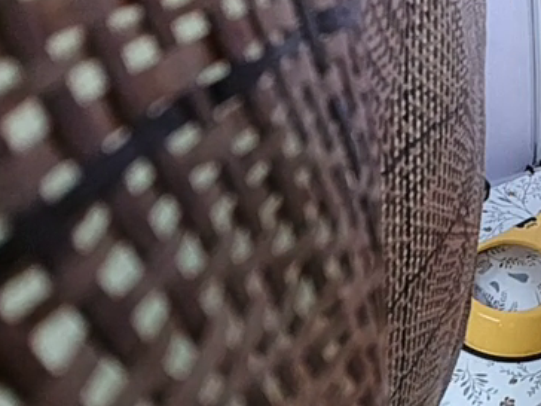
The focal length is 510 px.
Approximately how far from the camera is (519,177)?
0.83 meters

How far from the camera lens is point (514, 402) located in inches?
19.13

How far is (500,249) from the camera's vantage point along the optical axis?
66.8 cm

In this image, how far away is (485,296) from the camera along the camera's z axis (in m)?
0.63

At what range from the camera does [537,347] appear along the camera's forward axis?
0.53 meters

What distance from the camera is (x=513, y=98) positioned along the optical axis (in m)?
0.83

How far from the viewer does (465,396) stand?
0.52 metres

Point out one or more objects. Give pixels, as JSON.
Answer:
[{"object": "coarse brown mesh", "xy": [143, 186]}]

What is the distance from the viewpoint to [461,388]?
52.4 cm
